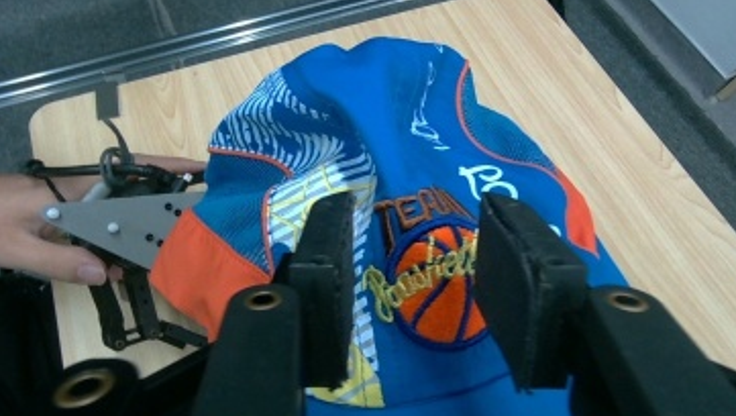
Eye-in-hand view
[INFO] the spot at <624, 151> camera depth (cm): 46
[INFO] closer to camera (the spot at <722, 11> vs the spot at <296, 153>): spot at <296, 153>
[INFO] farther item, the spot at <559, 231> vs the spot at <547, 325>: spot at <559, 231>
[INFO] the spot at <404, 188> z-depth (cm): 11
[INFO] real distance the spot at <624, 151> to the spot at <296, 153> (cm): 42
